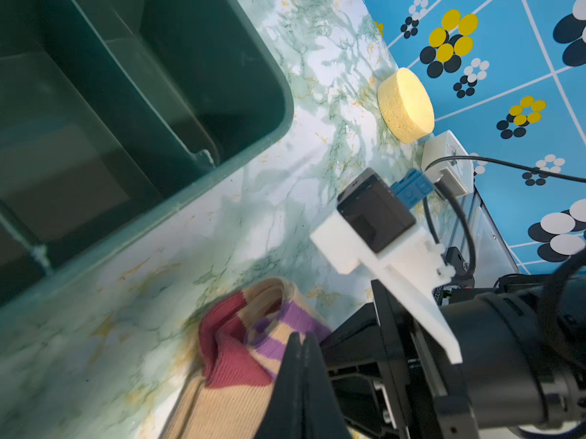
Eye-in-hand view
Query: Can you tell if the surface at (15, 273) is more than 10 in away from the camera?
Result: no
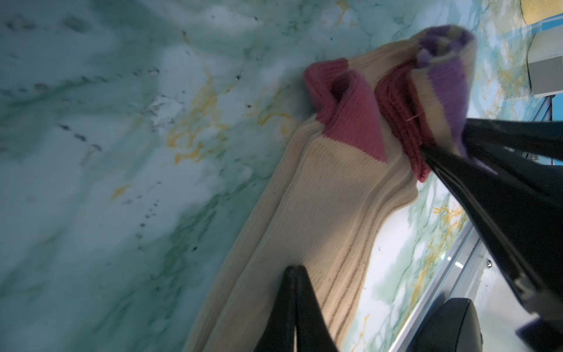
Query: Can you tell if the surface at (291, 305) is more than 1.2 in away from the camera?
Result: yes
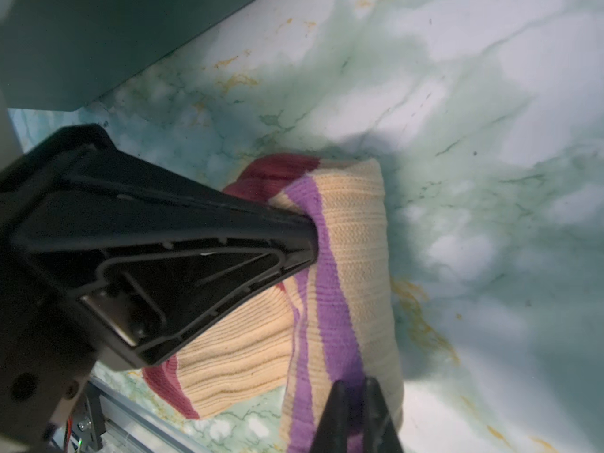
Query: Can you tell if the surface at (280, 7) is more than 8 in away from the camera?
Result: no
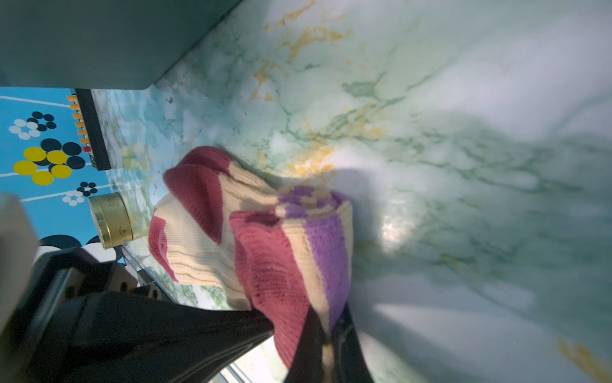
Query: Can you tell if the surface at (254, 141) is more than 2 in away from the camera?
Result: yes
